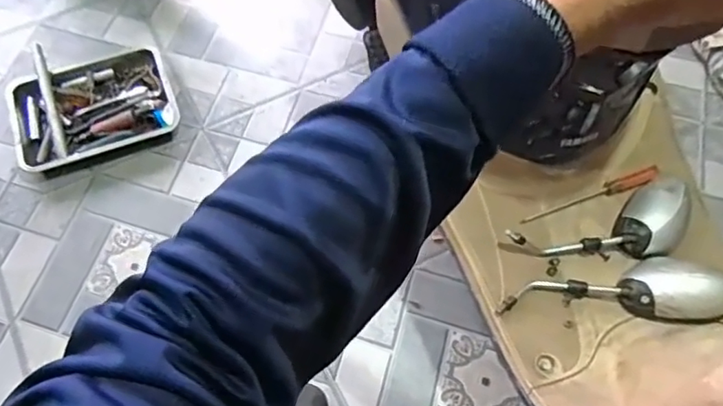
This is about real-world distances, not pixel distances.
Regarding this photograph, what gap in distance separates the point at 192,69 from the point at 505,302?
2.985 feet

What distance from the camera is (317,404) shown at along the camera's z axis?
957mm

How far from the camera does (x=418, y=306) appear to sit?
108.8cm

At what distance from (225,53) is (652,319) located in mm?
1046

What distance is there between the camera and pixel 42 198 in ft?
3.678

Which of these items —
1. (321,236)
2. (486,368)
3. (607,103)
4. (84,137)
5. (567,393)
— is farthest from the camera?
(84,137)

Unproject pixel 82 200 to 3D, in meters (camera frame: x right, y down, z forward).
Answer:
(-0.605, -0.006, 1.129)

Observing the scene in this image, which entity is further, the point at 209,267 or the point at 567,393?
the point at 567,393

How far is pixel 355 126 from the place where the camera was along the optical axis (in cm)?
24.5

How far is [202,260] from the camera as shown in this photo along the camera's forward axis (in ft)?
0.800

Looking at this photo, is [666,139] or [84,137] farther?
[84,137]

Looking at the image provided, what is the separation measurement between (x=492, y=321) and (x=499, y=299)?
34mm

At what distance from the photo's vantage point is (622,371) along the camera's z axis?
2.426ft

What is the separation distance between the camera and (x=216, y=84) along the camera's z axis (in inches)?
50.27

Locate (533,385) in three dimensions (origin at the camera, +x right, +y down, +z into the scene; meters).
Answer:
(0.219, 0.238, 0.747)

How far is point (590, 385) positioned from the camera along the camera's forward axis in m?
0.730

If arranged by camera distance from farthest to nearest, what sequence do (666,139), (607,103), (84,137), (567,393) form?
(84,137)
(666,139)
(607,103)
(567,393)

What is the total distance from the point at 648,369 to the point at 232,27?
1.134m

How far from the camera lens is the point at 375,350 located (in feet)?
3.457

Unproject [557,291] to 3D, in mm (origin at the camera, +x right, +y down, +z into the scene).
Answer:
(269, 125, 811)

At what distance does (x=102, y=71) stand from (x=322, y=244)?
46.55 inches

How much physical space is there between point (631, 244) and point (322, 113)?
708 millimetres

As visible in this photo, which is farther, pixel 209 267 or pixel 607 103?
pixel 607 103
